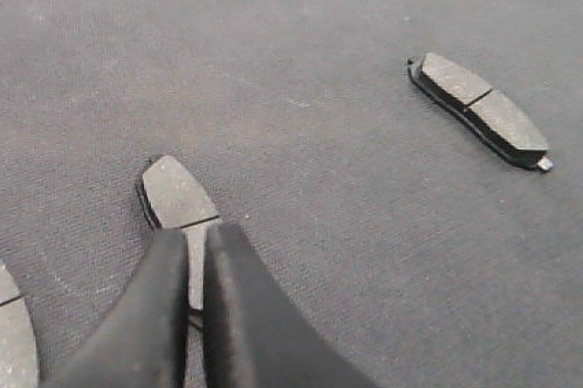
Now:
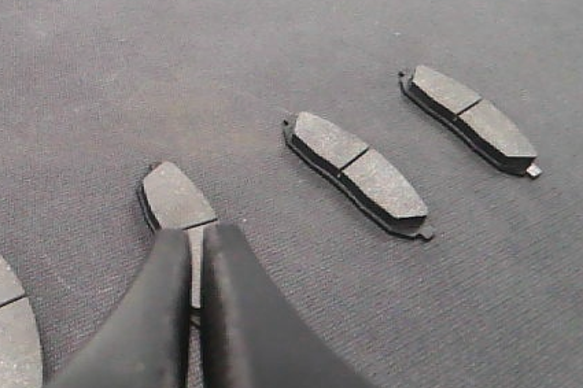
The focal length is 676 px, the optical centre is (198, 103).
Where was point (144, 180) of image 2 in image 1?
[144, 174]
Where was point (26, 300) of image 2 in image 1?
[22, 301]
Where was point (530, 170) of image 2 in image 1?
[541, 164]
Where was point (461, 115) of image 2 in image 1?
[471, 106]
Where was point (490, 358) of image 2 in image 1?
[498, 361]
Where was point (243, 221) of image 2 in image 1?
[245, 217]
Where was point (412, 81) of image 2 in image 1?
[421, 70]
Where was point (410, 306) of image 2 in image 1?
[417, 306]
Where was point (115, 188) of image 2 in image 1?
[114, 182]
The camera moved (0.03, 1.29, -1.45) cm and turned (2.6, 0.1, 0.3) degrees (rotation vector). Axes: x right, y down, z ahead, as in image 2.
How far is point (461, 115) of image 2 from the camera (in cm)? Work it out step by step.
Same point in image 1: (471, 106)
Lens distortion: small
With the camera's turn undone = (471, 106) rotated by (-2.6, -0.1, -0.3) degrees = (470, 135)
Shift in y = 135 - 115 = 20 px
Pixels from centre = 135 - 103 = 32 px
Depth = (focal length × move down - pixels from centre × move ahead) / shift = (676 × 1.29 - 32 × (-1.45)) / 20 = (872.04 - (-46.4)) / 20 = 918.44 / 20 = 45.9 cm
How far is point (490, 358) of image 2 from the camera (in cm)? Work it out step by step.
Same point in image 1: (498, 361)
Lens distortion: small
With the camera's turn undone = (498, 361) rotated by (-2.6, -0.1, -0.3) degrees = (504, 395)
Shift in y = 395 - 358 = 37 px
Pixels from centre = 395 - 103 = 292 px
Depth = (focal length × move down - pixels from centre × move ahead) / shift = (676 × 1.29 - 292 × (-1.45)) / 37 = (872.04 - (-423.4)) / 37 = 1295.44 / 37 = 35.0 cm
